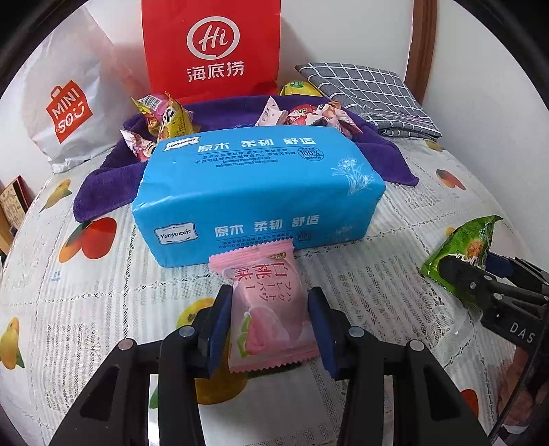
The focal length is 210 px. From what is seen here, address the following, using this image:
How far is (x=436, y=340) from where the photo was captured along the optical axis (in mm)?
99

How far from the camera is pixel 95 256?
13.7cm

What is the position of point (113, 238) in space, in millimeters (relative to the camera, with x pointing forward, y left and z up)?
(150, 141, 0)

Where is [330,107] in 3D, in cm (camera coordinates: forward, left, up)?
(21.7, -7.3, 16.1)

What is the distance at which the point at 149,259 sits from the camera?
140mm

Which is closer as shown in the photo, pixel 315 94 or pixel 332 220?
pixel 332 220

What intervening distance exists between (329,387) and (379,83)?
593mm

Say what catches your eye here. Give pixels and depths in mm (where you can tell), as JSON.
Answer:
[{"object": "folded grey checked cloth", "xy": [371, 96], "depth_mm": 346}, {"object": "pink peach-flavour snack packet", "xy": [264, 309], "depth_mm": 100}, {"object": "white shopping bag", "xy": [69, 113]}, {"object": "red paper bag", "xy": [213, 48]}, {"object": "purple towel", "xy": [103, 192], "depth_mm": 156}, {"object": "blue tissue pack", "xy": [257, 192], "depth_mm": 106}]

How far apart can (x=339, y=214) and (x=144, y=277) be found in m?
0.14

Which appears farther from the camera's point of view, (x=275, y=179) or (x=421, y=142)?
(x=421, y=142)

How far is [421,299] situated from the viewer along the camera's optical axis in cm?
12.1

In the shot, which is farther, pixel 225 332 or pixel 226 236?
pixel 226 236

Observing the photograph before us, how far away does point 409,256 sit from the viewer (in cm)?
14.8

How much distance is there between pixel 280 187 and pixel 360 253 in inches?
3.30

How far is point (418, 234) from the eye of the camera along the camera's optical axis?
16.4cm

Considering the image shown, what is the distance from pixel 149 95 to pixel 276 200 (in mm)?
250

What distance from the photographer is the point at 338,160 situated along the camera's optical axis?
0.12m

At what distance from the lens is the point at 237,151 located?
4.74 inches
